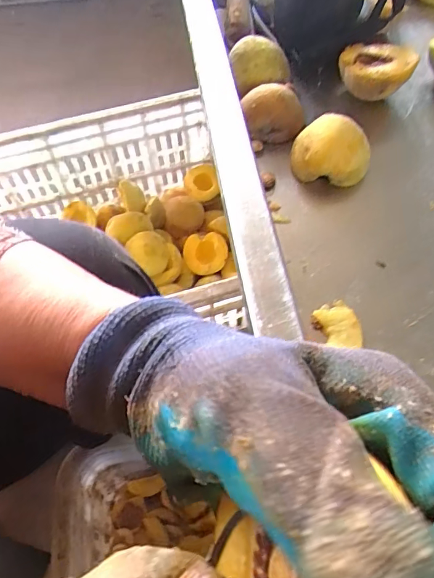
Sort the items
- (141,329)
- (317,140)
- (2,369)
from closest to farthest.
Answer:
(141,329)
(2,369)
(317,140)

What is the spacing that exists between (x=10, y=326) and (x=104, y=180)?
58.9 centimetres

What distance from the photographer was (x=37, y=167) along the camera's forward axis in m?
0.67

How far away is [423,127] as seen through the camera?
0.42m

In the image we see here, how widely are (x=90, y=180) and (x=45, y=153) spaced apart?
8.5cm

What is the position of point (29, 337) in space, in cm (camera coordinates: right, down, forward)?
(-7.3, 1.9, 17.3)

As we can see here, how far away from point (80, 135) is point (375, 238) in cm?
48.2

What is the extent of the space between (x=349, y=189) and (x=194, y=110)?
38.7 centimetres

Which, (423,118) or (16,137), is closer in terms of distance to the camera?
(423,118)

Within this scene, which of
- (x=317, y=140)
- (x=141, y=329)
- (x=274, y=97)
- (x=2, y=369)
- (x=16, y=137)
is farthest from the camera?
(x=16, y=137)

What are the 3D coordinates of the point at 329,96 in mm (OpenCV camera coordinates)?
(115, -197, 457)

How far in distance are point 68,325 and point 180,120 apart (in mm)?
580

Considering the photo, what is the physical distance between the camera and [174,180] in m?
0.78

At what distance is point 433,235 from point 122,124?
482 mm

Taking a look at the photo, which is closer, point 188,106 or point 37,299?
point 37,299

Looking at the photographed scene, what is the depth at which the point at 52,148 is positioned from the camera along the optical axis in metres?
0.65

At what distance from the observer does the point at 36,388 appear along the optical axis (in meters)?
0.19

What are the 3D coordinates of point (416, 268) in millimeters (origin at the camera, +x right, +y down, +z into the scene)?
(143, -14, 321)

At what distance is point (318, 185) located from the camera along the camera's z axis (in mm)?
373

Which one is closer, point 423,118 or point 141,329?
point 141,329

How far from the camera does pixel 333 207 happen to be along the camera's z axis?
1.182 feet

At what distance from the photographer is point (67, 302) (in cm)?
17.4

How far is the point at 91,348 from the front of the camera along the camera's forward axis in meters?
0.16
